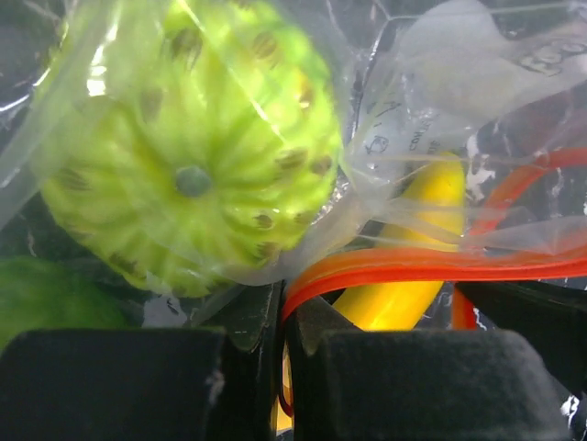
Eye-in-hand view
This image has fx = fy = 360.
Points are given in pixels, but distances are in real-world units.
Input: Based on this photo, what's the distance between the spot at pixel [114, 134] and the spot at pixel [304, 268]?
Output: That's roughly 70 millimeters.
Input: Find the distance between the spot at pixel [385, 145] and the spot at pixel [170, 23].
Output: Best guess: 107 millimeters.
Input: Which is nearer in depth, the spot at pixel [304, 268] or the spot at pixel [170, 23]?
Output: The spot at pixel [170, 23] is nearer.
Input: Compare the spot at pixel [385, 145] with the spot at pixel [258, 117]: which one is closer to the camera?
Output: It's the spot at pixel [258, 117].
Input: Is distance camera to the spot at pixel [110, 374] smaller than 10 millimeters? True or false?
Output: False
